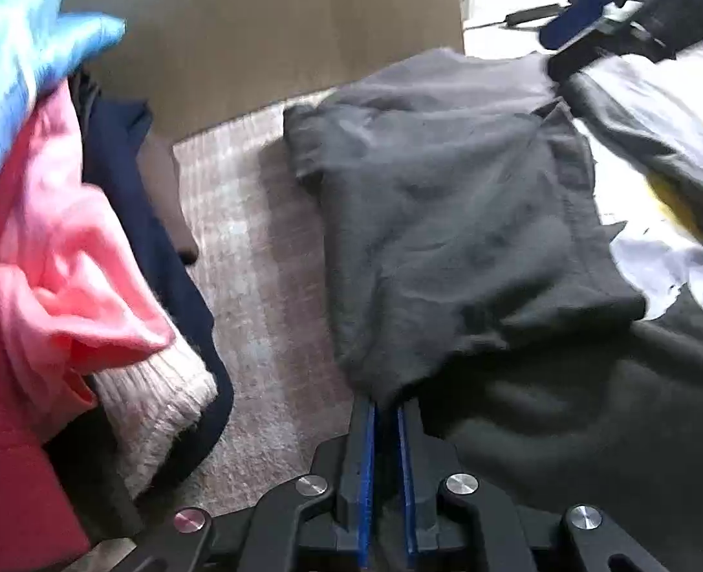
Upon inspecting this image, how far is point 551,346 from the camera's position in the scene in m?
0.13

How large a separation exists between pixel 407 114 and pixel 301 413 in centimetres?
18.4

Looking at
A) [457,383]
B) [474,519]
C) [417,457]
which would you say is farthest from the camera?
[457,383]

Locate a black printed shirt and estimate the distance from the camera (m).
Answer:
[682, 413], 0.108 m

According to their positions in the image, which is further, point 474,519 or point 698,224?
point 698,224

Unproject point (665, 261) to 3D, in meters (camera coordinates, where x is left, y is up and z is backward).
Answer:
(-0.153, 0.014, -0.151)

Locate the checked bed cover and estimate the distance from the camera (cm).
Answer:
(262,277), 18.7 cm

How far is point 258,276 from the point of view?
7.38 inches

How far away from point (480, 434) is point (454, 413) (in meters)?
0.01

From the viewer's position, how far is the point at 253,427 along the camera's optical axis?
147 mm

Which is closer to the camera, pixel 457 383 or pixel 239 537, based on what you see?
pixel 239 537

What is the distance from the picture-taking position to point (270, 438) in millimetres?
144

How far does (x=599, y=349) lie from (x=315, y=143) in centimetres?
18.1

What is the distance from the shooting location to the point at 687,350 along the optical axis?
119 mm

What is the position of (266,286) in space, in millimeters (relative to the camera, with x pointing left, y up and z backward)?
(40, 0, -183)

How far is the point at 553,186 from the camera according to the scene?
174 millimetres

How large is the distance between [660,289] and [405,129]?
16.3 centimetres

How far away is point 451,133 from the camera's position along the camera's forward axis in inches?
8.20

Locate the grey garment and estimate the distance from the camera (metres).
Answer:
(456, 200), 0.176 metres

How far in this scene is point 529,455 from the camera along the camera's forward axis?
11.4 cm
